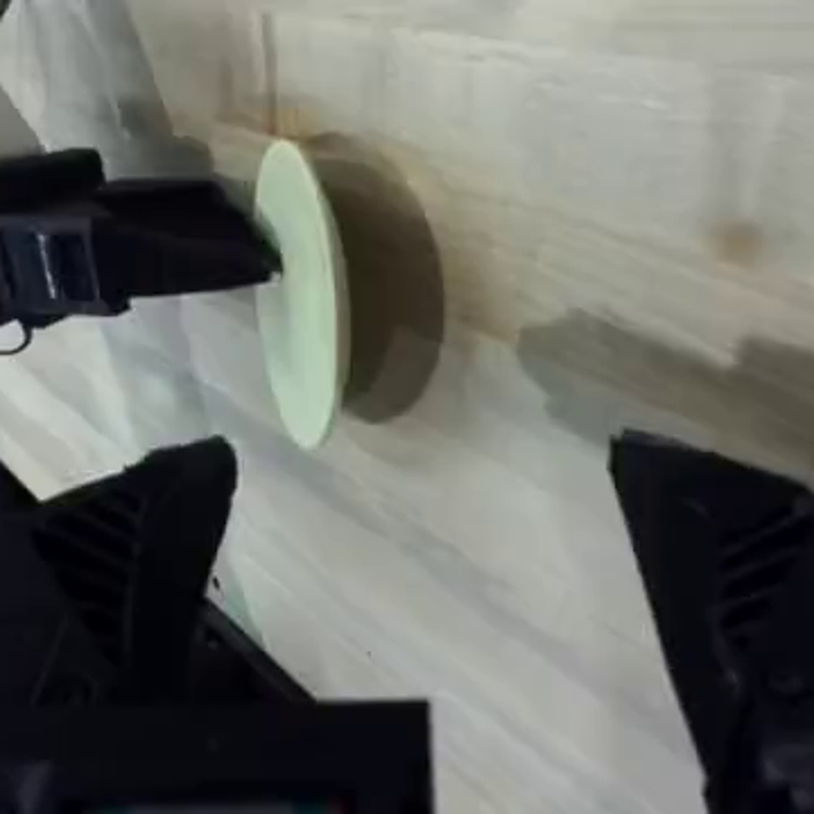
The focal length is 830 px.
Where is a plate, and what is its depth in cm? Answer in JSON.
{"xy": [299, 292], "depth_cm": 32.1}
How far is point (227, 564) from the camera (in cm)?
47.7
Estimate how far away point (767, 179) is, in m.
0.199
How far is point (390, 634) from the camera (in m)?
0.374
